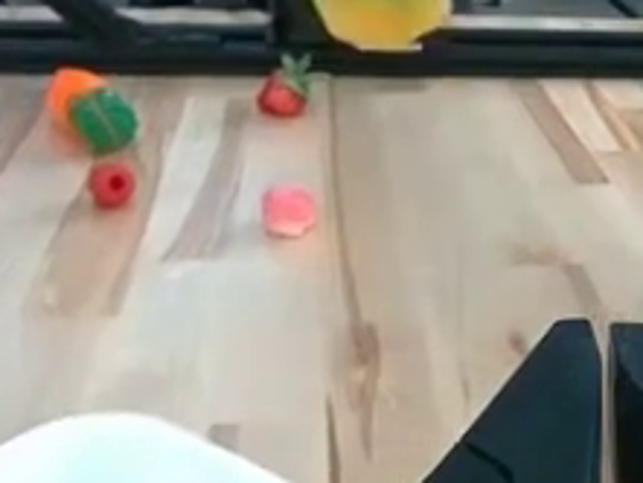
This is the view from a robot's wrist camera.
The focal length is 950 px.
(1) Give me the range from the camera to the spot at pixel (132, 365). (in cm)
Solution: 41.5
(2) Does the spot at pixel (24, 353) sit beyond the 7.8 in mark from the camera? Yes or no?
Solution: Yes.
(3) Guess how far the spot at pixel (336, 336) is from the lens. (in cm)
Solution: 42.7
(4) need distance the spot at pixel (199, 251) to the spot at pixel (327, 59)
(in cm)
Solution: 28.7
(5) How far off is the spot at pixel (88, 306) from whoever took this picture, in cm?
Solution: 45.7
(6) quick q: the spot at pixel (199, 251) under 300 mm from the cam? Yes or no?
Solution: No.
